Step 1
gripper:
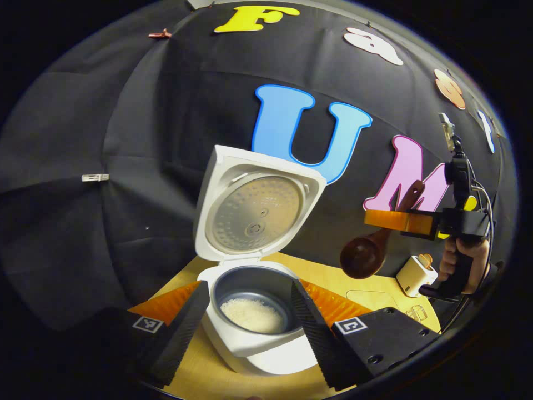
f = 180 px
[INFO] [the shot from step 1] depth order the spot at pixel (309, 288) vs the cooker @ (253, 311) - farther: The cooker @ (253, 311)
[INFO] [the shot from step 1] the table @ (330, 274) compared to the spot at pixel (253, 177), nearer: The spot at pixel (253, 177)
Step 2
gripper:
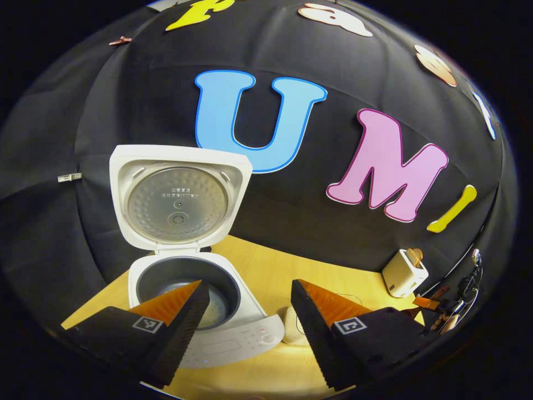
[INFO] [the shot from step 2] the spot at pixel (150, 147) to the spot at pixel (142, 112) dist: 38.8 centimeters
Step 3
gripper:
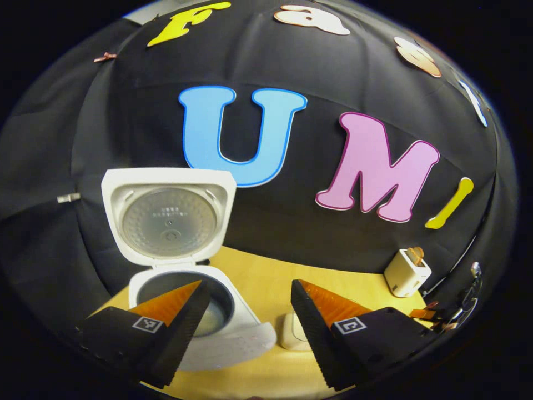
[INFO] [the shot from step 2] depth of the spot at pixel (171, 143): 47.4 centimeters
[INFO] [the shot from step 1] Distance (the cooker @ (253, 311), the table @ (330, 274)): 44.3 centimeters
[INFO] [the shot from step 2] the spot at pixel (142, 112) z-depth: 41.8 centimeters
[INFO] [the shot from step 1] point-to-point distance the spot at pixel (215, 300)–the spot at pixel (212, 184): 21.4 centimeters
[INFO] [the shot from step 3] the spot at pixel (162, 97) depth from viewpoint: 38.1 centimeters
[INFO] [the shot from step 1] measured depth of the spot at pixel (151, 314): 6.7 centimeters
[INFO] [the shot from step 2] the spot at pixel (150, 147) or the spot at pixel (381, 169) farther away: The spot at pixel (381, 169)
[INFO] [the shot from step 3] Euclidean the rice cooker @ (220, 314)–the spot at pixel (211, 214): 28.6 centimeters
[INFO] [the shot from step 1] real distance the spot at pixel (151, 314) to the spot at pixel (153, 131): 63.6 centimeters
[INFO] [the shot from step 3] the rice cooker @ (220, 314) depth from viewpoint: 34.0 centimeters
